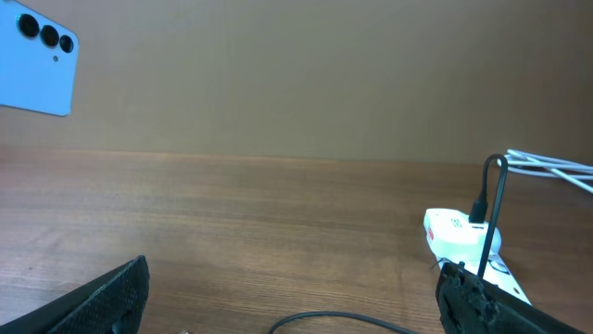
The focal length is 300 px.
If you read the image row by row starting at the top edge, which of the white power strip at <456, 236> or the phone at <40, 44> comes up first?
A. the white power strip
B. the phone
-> B.
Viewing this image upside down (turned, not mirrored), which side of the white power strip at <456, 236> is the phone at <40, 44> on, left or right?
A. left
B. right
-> B.
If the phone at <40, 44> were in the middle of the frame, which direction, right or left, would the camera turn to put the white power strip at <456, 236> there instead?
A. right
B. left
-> A.
